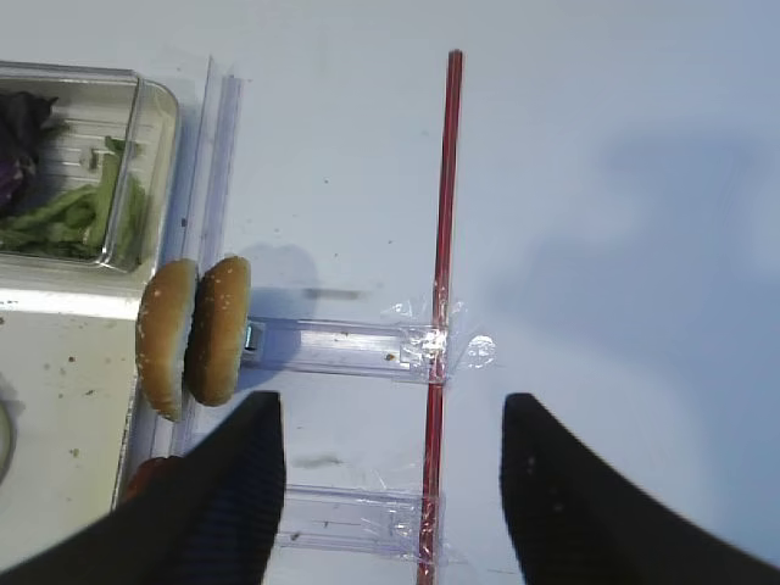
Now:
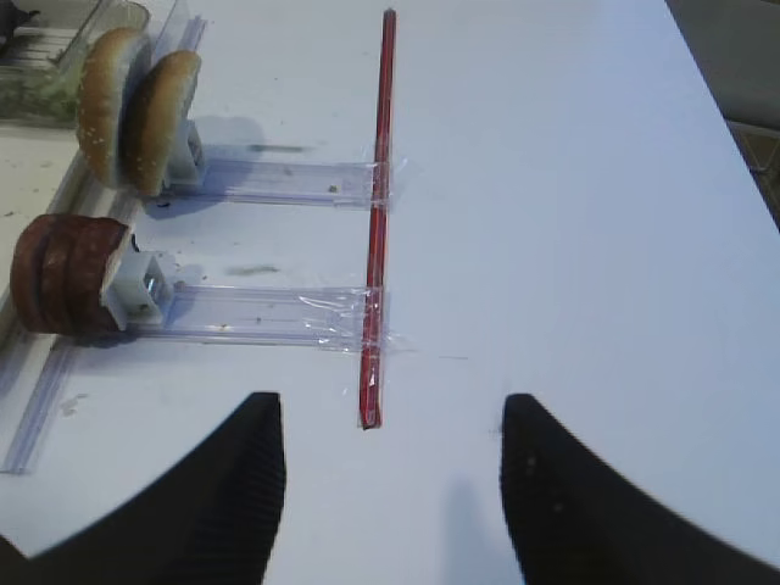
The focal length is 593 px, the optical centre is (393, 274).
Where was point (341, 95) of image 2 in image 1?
[398, 207]
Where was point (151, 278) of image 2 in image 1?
hidden
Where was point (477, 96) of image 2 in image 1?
[552, 205]
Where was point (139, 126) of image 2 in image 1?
[197, 384]
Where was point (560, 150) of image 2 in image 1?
[638, 295]
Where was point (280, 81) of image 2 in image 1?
[331, 185]
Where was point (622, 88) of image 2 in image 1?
[729, 187]
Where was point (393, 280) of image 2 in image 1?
[447, 479]
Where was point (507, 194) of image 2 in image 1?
[572, 361]
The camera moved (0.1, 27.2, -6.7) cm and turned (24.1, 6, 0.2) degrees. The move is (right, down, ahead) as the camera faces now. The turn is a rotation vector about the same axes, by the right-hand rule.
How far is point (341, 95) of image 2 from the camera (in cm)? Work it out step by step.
In image 1: (398, 207)
Lens distortion: small
Without the rotation = (398, 207) rotated by (-24.1, -6, -0.2) degrees = (334, 463)
Shift in y = 463 − 95 = 368 px
Pixels from centre = 463 − 274 = 189 px
Depth = (focal length × move down − pixels from centre × move ahead) ÷ shift = (593 × 27.2 − 189 × (-6.7)) ÷ 368 = (16129.6 − (-1266.3)) ÷ 368 = 17395.9 ÷ 368 = 47.3 cm
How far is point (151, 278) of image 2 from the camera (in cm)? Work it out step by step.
In image 1: hidden, so can't triangulate
Depth by eye ≈ 31.3 cm
